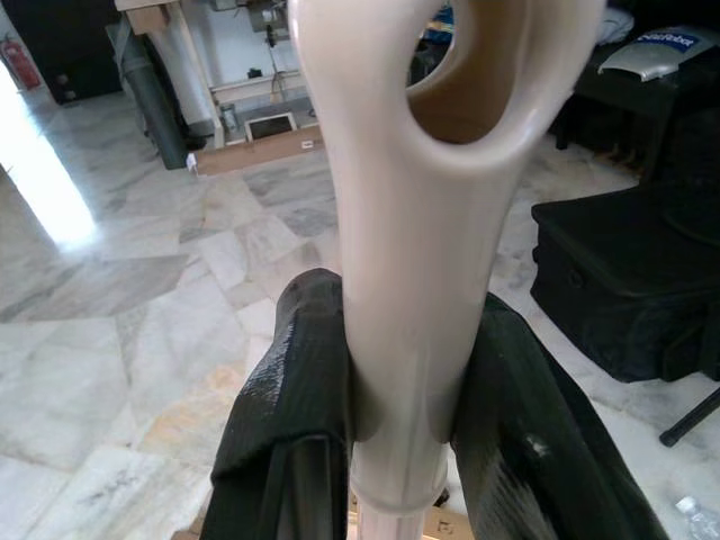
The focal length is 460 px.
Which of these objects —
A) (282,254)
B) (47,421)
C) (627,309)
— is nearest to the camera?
(627,309)

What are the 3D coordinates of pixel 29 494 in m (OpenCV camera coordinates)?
(-0.629, 0.429, 0.865)

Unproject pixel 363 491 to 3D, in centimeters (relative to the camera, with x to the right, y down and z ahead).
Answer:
(0.1, 4.9, 10.0)

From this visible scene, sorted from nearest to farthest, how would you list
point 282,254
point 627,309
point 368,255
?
point 368,255 → point 627,309 → point 282,254

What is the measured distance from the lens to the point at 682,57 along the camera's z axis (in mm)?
949

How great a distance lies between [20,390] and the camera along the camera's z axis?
3.481 ft

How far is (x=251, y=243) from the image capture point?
1423 millimetres

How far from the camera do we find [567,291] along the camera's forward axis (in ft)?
3.033

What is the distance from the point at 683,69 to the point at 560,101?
1.166 m

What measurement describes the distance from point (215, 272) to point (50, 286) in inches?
20.63

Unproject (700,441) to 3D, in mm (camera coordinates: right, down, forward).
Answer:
(592, 300, 785)

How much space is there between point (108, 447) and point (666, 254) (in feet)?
3.775

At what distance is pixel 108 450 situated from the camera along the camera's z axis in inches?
35.87

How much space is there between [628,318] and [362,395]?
0.883 metres

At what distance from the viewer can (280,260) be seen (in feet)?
4.381

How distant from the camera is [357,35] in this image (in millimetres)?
59

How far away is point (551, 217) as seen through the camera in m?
0.943

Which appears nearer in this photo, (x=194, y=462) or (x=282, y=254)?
(x=194, y=462)

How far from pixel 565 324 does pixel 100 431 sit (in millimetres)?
1003

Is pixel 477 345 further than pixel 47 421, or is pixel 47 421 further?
pixel 47 421

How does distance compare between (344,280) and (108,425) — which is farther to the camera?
(108,425)

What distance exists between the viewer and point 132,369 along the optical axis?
1.071 m
